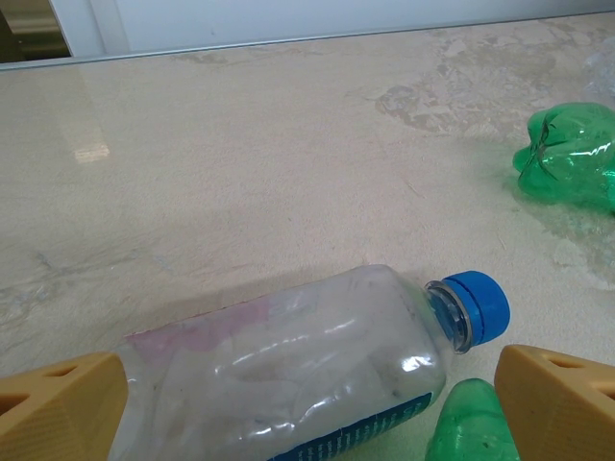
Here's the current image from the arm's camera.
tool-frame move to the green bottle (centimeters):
16 right; 2 up; 15 forward
